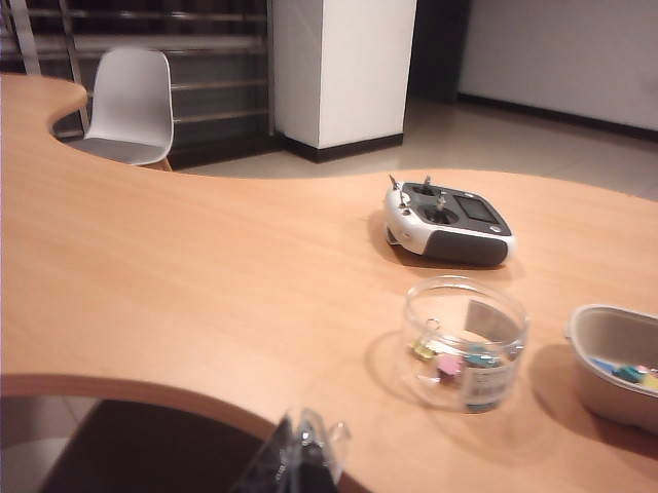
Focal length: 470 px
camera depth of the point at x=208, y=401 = 35.8 cm
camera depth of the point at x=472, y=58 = 503.6 cm
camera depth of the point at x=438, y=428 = 34.3 cm
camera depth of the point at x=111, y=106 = 197.7 cm
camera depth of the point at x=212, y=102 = 329.7 cm
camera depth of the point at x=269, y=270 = 52.5 cm
